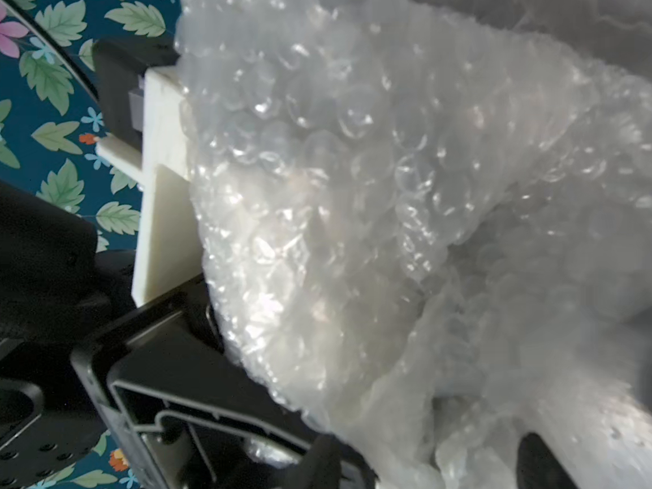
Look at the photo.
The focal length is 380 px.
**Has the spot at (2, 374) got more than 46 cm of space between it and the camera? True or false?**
False

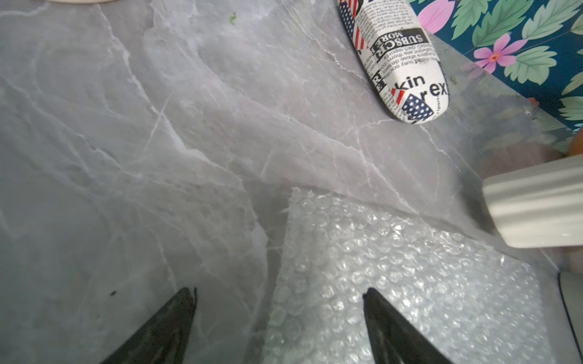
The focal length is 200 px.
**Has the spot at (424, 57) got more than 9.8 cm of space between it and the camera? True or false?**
True

